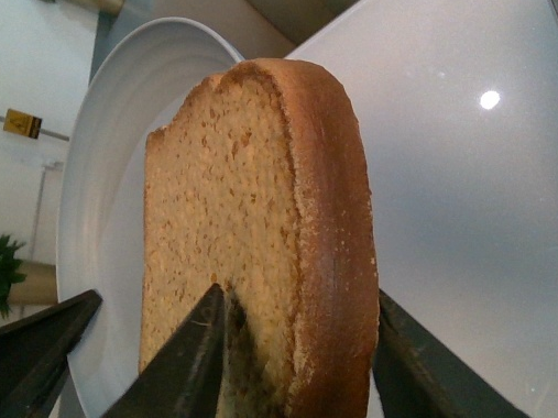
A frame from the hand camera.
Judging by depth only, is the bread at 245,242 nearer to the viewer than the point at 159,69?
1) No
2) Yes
2)
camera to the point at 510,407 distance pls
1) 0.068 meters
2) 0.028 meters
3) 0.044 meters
1)
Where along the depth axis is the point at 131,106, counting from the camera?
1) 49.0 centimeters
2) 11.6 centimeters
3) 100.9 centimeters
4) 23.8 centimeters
4)
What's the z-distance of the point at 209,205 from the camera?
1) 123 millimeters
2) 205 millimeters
1)
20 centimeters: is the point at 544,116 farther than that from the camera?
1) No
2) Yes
2)
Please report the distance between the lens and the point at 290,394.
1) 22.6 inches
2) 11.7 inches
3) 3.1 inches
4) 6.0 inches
3)
